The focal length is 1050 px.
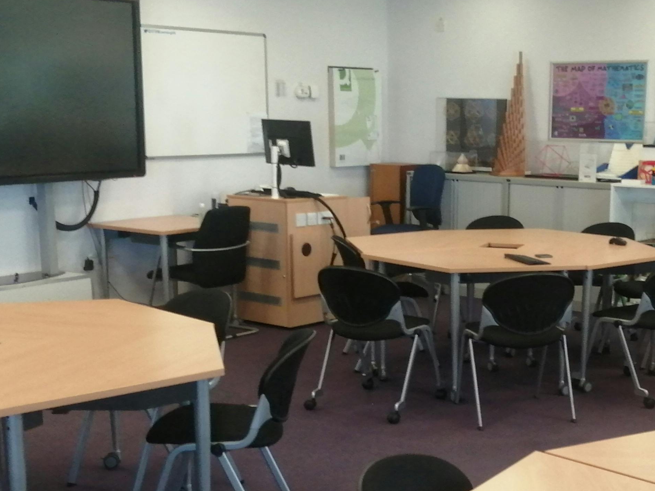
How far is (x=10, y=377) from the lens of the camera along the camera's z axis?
354cm

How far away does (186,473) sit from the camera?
445cm

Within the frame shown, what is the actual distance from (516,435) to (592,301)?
119 inches

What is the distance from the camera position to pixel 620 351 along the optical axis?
23.1 ft

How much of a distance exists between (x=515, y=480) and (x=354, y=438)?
286cm

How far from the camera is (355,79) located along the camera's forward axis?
9742mm

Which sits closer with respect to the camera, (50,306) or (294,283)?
(50,306)

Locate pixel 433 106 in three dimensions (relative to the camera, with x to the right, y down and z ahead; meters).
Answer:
(0.99, -1.28, 9.80)

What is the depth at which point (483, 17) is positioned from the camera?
9.32 meters

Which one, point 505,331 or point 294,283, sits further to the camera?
point 294,283

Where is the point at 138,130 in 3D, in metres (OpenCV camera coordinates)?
(-1.29, -0.79, 7.69)

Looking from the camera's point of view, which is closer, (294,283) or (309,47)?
(294,283)

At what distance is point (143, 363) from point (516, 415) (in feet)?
8.51

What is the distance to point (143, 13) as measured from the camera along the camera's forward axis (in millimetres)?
8074

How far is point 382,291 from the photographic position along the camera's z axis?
5528 millimetres

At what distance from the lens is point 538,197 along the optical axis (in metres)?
8.68

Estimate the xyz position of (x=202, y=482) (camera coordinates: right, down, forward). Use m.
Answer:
(-0.44, 0.84, 3.72)

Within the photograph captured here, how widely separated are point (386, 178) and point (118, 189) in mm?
2558

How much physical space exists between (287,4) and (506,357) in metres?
3.79

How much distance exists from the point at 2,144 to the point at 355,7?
3.89 meters

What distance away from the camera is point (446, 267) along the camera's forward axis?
5628 mm

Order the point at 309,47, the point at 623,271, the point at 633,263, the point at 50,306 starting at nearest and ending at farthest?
1. the point at 50,306
2. the point at 633,263
3. the point at 623,271
4. the point at 309,47

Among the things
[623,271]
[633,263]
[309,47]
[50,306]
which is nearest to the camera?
[50,306]
